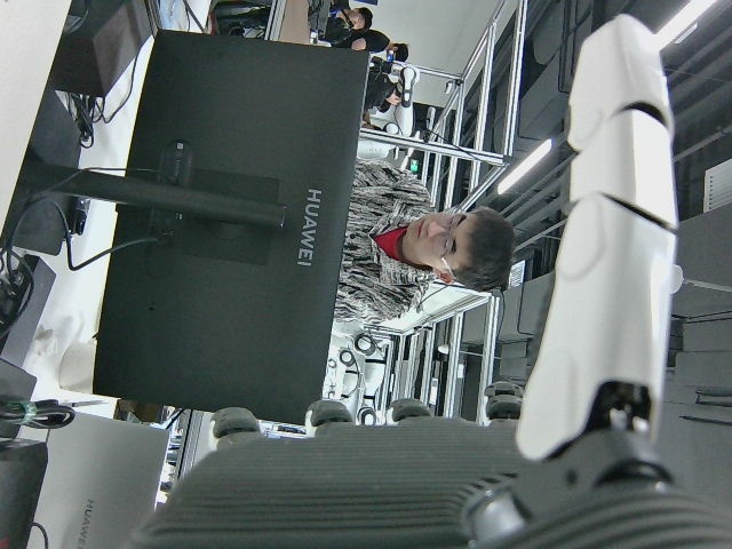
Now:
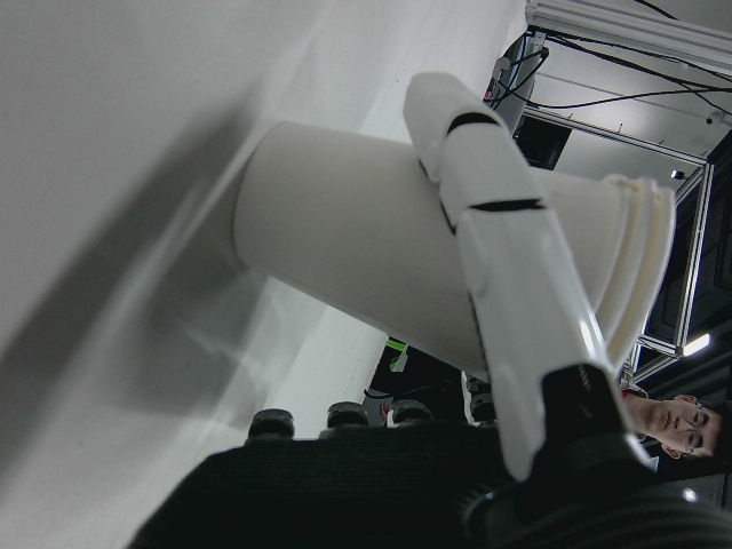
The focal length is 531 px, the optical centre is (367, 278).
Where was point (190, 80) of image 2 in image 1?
out of view
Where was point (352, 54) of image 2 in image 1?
out of view
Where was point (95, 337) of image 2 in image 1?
out of view
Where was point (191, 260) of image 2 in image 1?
out of view
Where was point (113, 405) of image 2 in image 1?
out of view
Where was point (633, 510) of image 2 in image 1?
on the gripper
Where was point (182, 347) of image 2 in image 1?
out of view
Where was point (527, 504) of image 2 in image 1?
on the gripper
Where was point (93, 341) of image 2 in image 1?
out of view
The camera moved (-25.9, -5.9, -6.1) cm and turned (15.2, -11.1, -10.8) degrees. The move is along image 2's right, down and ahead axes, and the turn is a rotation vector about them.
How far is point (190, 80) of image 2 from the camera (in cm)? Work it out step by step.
Match in image 1: out of view, so can't triangulate
Depth by eye ≈ 12.5 cm
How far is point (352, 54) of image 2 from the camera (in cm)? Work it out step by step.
Match in image 1: out of view, so can't triangulate
Depth by eye ≈ 22.0 cm
